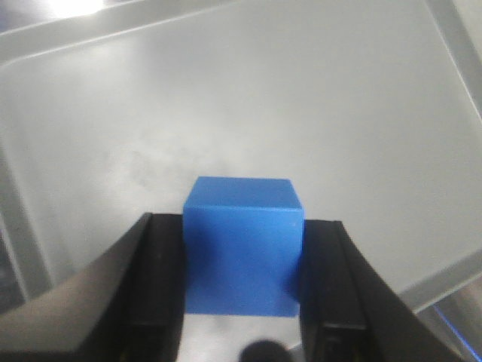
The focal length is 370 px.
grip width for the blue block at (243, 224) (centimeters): 3.2
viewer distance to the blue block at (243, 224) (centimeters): 10.3
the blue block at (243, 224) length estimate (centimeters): 4.5
